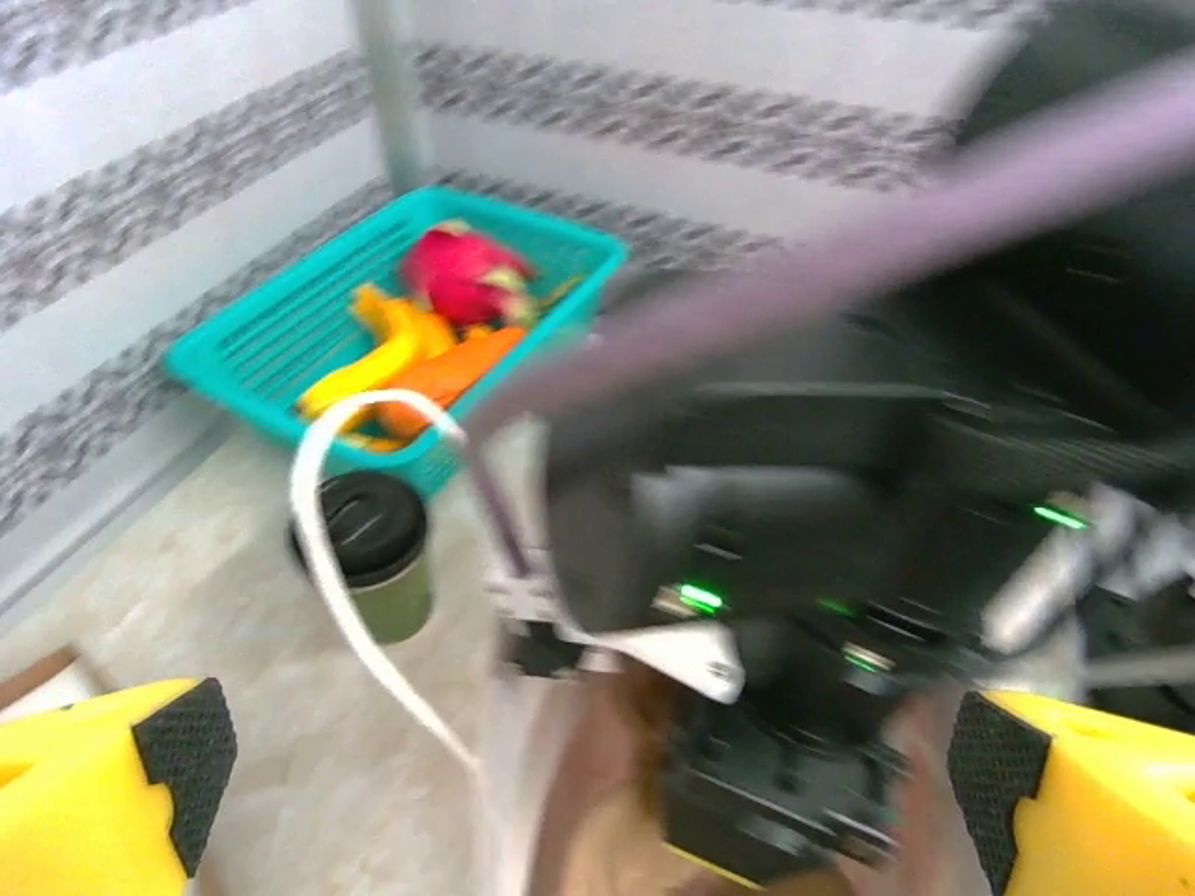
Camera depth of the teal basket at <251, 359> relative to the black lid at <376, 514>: farther.
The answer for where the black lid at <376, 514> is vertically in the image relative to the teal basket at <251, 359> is down.
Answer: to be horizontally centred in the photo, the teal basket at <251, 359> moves right.
